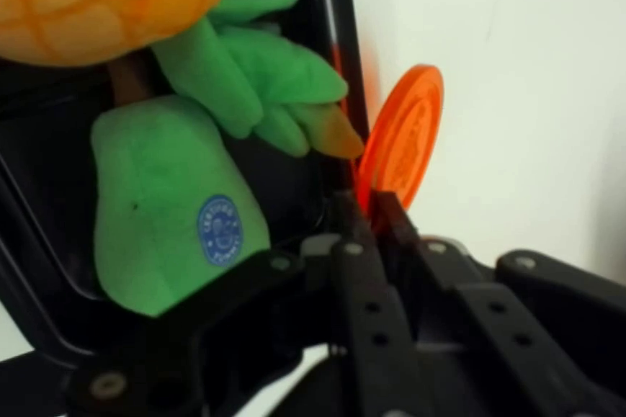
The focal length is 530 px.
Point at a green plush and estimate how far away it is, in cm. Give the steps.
Location: (179, 220)
Edges: (95, 233), (231, 160)
Apparent size = sqrt((231 - 95)^2 + (233 - 160)^2) = 154 px
Real size ≈ 4.9 cm
Distance = focal length * real size / apparent size = 530 * 4.9 / 154 = 16.9 cm
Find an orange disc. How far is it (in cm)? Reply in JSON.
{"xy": [387, 149], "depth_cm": 17.6}
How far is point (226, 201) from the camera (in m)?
0.165
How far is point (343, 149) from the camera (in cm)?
17.6
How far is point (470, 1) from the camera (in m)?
0.220
